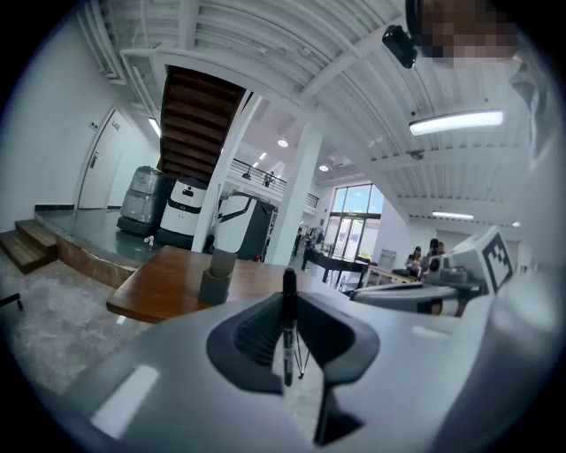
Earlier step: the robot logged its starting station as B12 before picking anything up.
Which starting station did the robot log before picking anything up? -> Station B12
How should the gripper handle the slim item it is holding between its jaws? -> Keep it upright with a steady, gentle grip so it doesn't slip out.
If you measured straight from point <305, 113> to the pen holder at <217, 282> with a ruler, what would you get? A rough figure will do. Reply in plain English. -> distance from point <305, 113> to the pen holder at <217, 282> is roughly 207 cm
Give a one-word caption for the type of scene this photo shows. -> Indoors
What's the camera's distance to point <239, 229>? A rough figure will do. Reply in plain English. -> Point <239, 229> is at a depth of 160 cm.
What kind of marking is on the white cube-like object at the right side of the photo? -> A black-and-white square code
